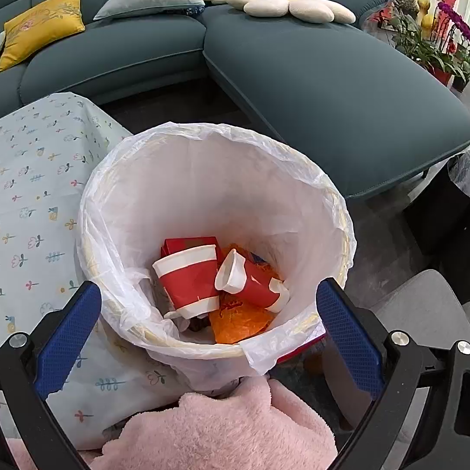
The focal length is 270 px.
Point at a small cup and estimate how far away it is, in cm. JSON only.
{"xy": [187, 274], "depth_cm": 34.0}
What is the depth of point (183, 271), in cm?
34.1
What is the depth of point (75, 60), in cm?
72.0
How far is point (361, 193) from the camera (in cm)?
44.4
